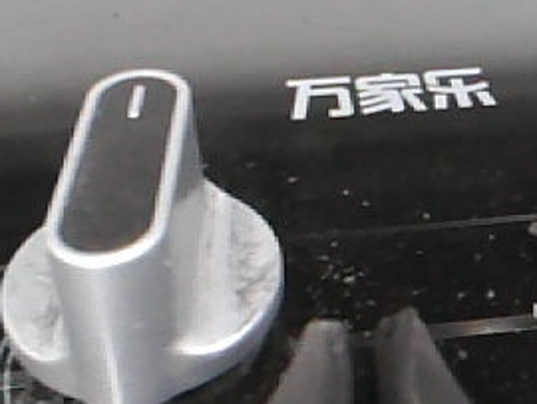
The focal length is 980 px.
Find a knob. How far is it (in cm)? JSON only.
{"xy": [142, 291], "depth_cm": 12.9}
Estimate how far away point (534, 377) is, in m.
0.17
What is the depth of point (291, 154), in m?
0.22
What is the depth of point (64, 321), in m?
0.13
